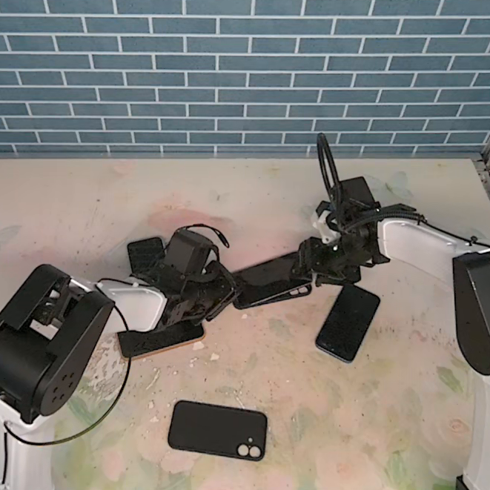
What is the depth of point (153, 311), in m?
0.71
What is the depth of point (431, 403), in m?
0.89
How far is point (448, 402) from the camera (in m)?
0.89
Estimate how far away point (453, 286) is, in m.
0.59
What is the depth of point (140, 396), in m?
0.89
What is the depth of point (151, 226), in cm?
111.5
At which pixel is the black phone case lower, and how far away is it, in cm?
(198, 426), 85.4 cm
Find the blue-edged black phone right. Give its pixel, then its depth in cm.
(340, 336), 96.7 cm
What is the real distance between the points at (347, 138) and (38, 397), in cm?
93.0
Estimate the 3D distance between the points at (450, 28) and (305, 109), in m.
0.31
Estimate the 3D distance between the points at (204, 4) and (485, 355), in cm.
72.9
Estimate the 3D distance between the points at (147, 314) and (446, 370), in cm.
54.6
